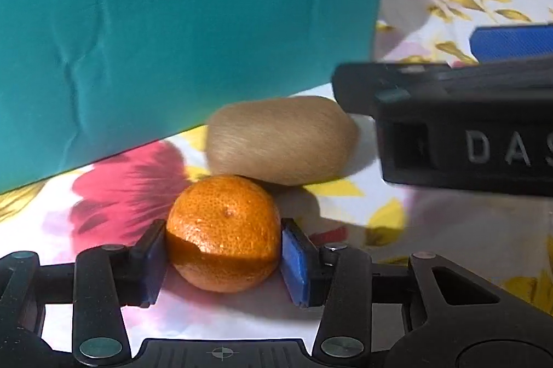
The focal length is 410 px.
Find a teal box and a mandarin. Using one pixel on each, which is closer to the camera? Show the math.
Teal box: pixel (88, 76), depth ≈ 16.6 cm
Mandarin: pixel (224, 240), depth ≈ 12.3 cm
Comparison: 12.3 < 16.6
Closer: mandarin
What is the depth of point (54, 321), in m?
0.13
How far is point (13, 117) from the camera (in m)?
0.16
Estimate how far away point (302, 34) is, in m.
0.20
